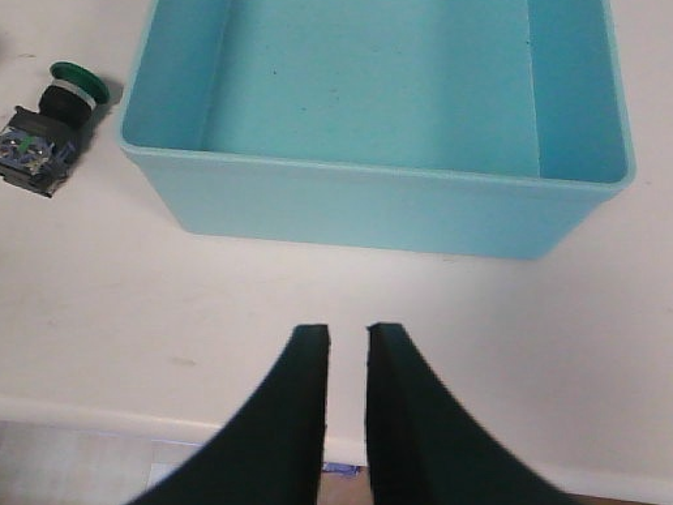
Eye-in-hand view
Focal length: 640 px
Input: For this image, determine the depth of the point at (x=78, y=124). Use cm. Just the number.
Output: 39.5
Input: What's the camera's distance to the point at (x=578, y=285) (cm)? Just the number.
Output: 37.7
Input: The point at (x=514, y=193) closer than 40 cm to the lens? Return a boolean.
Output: true
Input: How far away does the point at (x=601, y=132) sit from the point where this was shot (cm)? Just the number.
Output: 31.3
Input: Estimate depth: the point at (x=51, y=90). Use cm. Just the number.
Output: 38.5
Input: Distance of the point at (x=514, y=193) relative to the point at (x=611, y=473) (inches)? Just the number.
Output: 6.2
